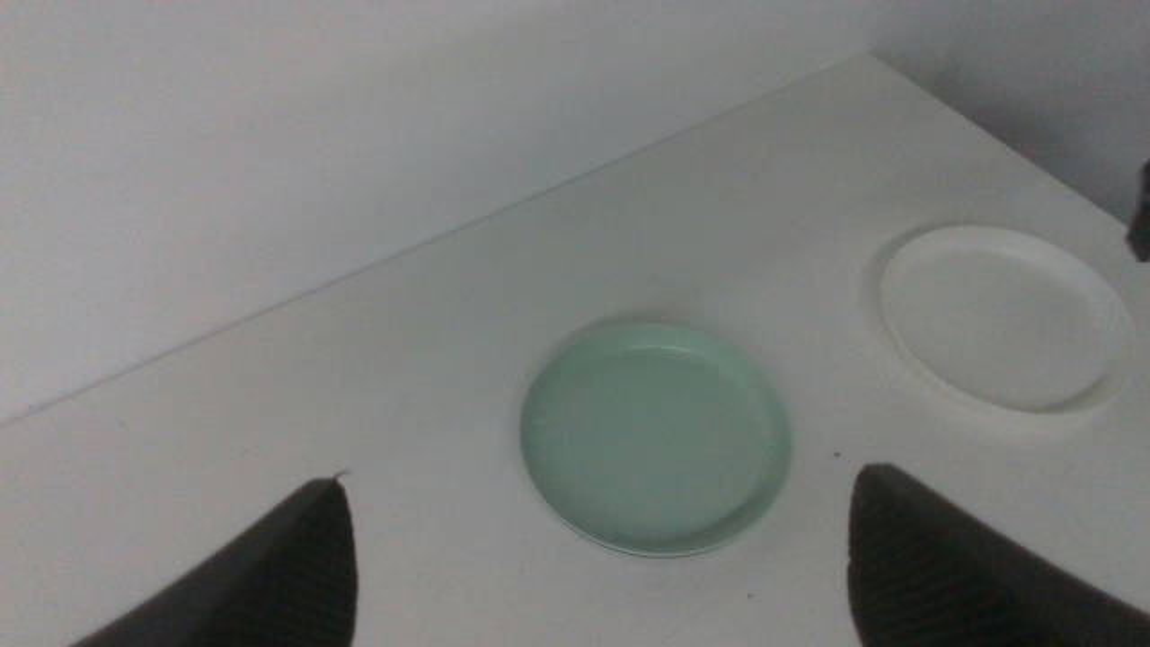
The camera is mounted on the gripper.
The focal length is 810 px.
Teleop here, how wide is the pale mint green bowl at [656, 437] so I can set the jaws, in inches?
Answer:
roughly 7.3 inches
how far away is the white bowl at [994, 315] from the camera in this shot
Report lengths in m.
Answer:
roughly 0.630 meters
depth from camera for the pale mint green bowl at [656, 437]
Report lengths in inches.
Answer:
roughly 22.8 inches
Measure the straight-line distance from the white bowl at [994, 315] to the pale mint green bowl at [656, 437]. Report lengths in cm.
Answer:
roughly 28.4 centimeters
